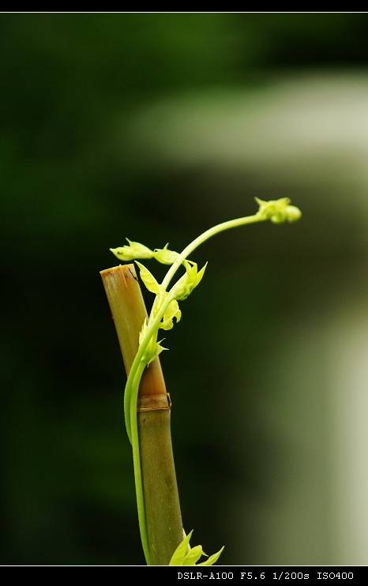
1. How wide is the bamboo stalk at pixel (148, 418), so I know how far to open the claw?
~1.2 cm
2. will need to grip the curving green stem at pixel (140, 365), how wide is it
~0.3 cm
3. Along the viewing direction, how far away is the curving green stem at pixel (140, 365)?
~25.6 cm
